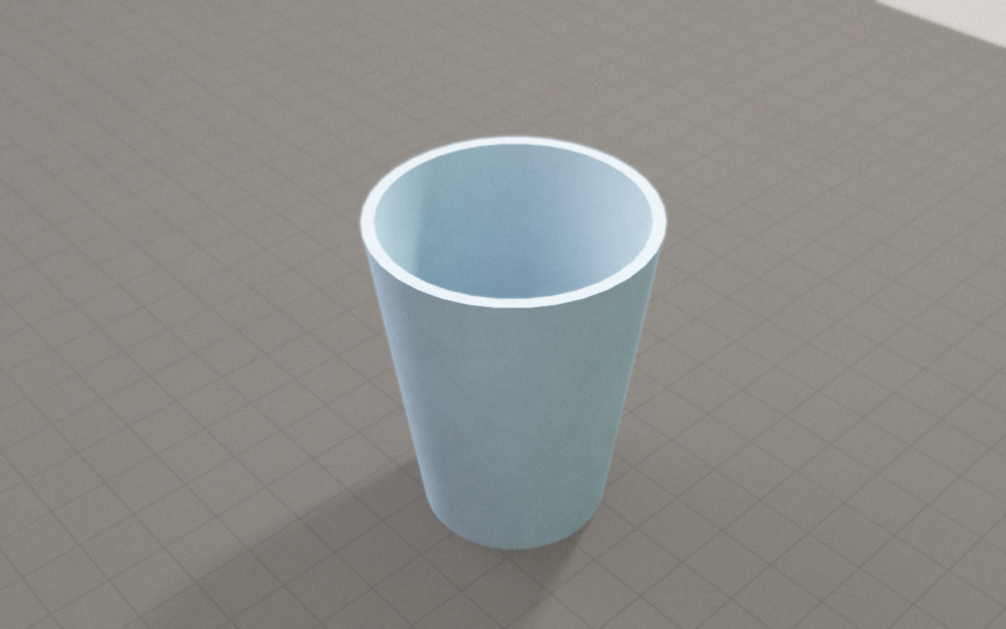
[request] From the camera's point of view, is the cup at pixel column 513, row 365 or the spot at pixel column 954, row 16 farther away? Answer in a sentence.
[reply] Comparing how far the spot at pixel column 954, row 16 and the cup at pixel column 513, row 365 are from the camera, the farther is the spot at pixel column 954, row 16.
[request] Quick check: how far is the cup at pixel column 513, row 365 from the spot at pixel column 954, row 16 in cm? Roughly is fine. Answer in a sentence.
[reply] Measured point to point, the cup at pixel column 513, row 365 and the spot at pixel column 954, row 16 are 210 centimeters apart.
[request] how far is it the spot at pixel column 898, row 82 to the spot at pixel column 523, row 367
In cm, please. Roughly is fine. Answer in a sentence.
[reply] The Euclidean distance from the spot at pixel column 898, row 82 to the spot at pixel column 523, row 367 measures 33 centimeters.
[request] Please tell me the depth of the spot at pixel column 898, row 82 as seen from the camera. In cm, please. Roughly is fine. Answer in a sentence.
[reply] The camera's distance to the spot at pixel column 898, row 82 comes out to 54 centimeters.
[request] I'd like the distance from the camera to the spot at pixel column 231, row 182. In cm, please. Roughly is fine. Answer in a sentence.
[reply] Looking through the camera, the spot at pixel column 231, row 182 is about 48 centimeters away.
